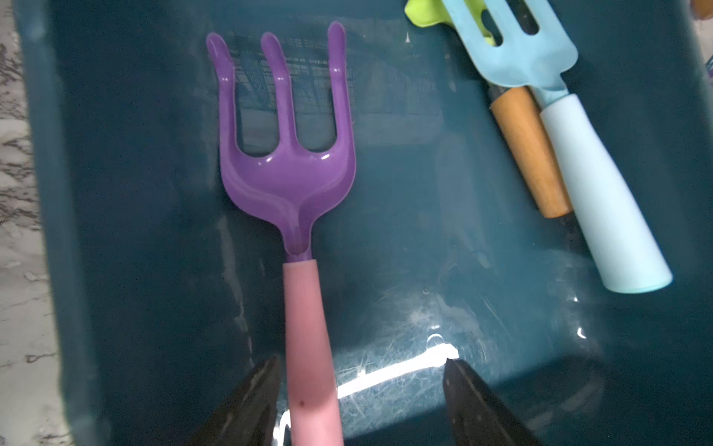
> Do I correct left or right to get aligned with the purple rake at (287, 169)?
left
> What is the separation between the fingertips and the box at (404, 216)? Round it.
8 cm
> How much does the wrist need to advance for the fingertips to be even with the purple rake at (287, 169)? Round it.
7 cm
